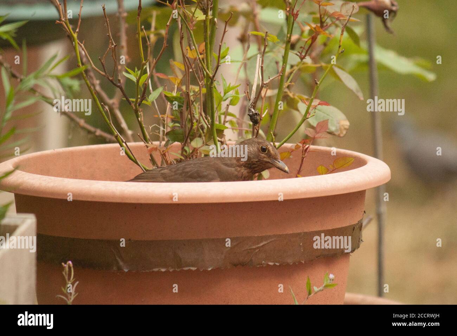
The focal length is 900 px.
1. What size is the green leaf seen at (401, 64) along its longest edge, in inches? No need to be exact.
4 in
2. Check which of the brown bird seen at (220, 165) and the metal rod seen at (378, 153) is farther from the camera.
the metal rod
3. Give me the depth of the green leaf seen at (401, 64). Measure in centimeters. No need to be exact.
131 cm
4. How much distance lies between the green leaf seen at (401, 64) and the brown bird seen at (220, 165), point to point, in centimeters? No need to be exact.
49 cm
